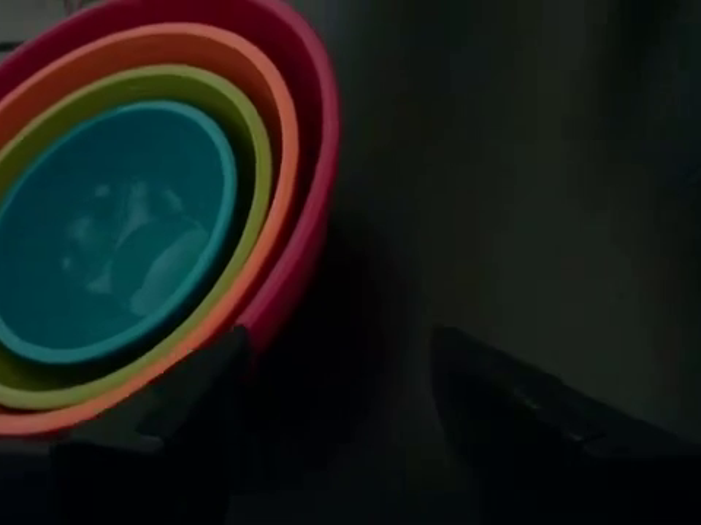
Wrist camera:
Answer this for the image: the spot at pixel 249,148 closer to the camera than the spot at pixel 529,82?

Yes.

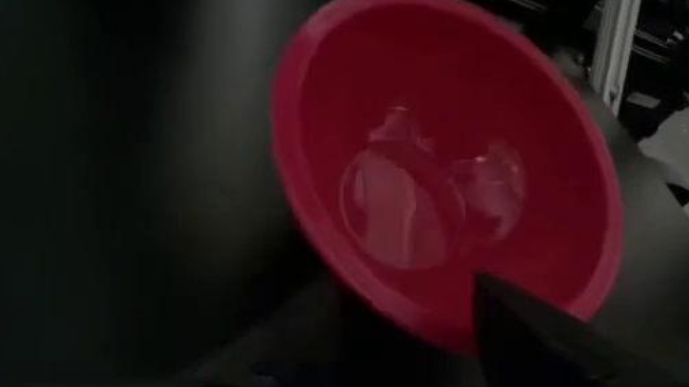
Answer this for the image: the spot at pixel 62,226 closer to the camera than the spot at pixel 584,172?

Yes.

